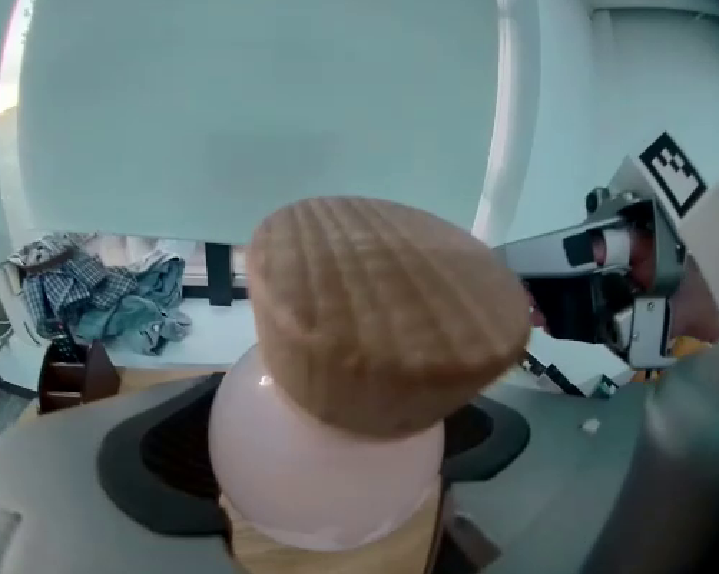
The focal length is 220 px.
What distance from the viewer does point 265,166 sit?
1.546ft

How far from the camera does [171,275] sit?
0.529 metres

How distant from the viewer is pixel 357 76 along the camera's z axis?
0.430 m

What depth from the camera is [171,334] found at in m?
0.445

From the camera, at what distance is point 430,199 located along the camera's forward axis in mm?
691

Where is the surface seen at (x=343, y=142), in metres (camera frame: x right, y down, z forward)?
(-0.034, -0.394, 0.514)

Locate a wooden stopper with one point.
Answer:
(371, 309)

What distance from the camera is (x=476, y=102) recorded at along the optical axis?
1.878 feet

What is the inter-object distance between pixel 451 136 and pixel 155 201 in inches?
36.32

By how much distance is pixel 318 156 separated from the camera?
51.1 centimetres

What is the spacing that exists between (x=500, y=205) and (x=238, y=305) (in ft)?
3.402

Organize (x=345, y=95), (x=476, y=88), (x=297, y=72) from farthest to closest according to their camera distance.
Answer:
(x=476, y=88), (x=345, y=95), (x=297, y=72)

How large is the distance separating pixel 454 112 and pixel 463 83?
119 mm

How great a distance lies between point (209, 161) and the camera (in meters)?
0.405

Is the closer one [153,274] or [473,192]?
[153,274]

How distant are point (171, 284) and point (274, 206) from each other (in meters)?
0.428

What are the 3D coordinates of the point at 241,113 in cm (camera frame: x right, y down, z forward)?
(-27.5, -42.4, 37.7)

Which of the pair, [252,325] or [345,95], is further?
[252,325]
